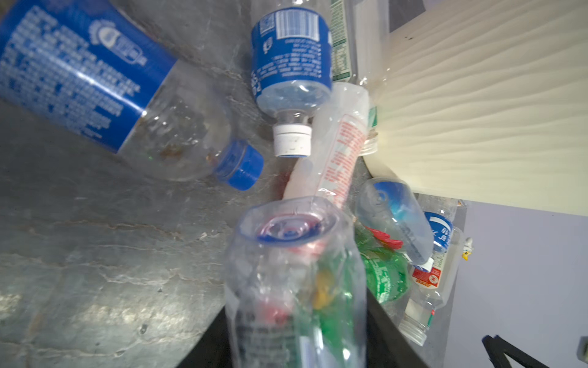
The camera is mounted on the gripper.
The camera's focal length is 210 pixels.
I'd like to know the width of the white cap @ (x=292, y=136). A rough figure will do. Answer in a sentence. I'd put it at 29mm.
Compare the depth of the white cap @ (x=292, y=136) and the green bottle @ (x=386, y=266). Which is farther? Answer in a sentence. The green bottle lies farther out.
